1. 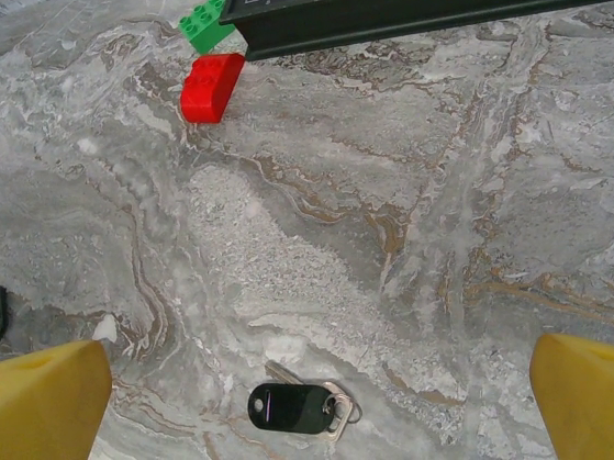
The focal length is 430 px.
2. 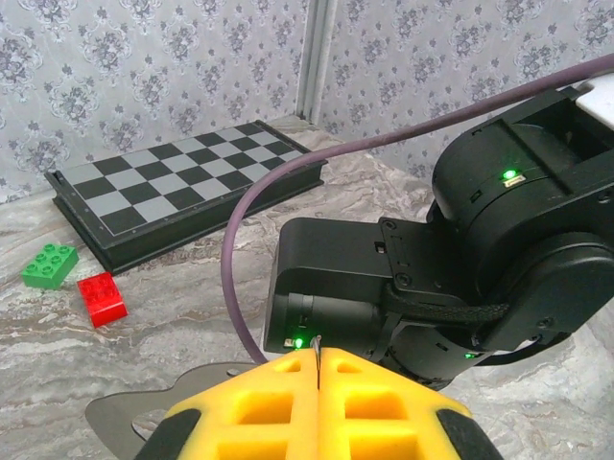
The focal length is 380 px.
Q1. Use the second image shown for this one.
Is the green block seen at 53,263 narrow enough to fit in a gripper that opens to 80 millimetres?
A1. Yes.

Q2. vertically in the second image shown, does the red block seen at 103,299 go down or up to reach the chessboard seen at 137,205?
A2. Up.

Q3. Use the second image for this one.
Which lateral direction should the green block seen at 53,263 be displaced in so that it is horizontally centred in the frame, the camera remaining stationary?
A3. Right.

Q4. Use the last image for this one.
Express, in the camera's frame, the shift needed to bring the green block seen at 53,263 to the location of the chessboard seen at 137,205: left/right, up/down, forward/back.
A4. Right: 62 millimetres, up: 66 millimetres and forward: 62 millimetres.

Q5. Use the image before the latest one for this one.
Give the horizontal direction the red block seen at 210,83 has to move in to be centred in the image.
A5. Right.

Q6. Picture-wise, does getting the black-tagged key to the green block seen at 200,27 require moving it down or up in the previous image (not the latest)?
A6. Up.

